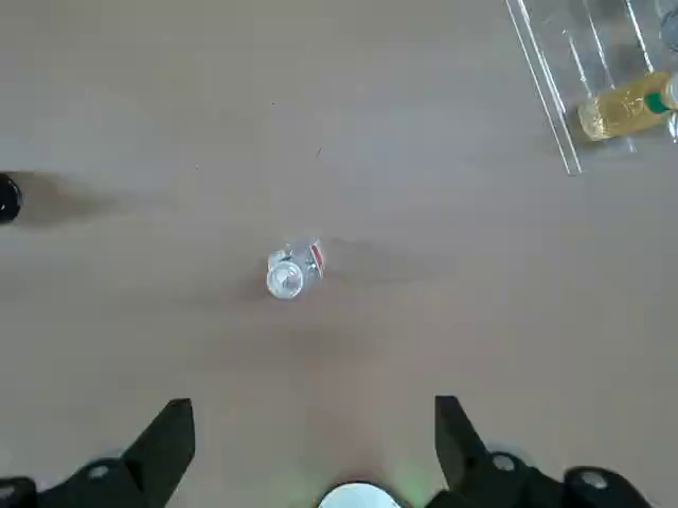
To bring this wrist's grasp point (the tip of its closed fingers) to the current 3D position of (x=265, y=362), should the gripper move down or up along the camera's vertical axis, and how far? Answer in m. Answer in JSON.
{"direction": "down", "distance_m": 0.122}

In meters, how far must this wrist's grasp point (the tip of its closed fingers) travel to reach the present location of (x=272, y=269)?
0.322

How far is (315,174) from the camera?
2.071ft

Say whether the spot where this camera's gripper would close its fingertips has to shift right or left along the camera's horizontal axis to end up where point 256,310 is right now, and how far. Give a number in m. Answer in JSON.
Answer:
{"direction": "left", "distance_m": 0.127}

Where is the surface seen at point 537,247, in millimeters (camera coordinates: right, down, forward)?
(302, -13, 626)

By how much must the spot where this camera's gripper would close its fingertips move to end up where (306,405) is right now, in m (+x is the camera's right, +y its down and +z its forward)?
(-0.048, 0.196, 0.528)

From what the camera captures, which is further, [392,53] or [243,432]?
[243,432]

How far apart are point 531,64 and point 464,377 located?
0.487 m

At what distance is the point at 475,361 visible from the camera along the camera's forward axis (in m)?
0.657

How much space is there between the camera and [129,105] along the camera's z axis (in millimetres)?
633

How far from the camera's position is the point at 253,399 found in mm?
687

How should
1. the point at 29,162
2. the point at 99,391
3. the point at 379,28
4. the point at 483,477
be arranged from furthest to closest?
1. the point at 99,391
2. the point at 29,162
3. the point at 379,28
4. the point at 483,477

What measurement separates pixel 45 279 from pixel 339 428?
0.552 m

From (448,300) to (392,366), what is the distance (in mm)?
141

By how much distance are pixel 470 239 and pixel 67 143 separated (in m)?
0.654

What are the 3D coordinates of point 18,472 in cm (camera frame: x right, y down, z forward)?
(-57.6, 38.8, 73.2)

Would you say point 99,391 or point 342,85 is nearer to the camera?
point 342,85

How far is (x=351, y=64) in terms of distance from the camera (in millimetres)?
606

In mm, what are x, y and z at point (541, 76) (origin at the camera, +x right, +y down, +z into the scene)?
(293, -261, 592)

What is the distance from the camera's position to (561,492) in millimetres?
93

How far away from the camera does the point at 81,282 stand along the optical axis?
2.223 feet

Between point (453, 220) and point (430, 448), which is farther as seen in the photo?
point (430, 448)

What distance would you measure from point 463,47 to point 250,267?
0.461m

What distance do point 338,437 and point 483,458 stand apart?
0.642 m

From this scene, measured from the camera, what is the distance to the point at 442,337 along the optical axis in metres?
0.655

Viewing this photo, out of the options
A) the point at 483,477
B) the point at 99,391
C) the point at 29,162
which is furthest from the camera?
the point at 99,391

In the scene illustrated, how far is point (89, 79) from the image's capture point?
631 mm
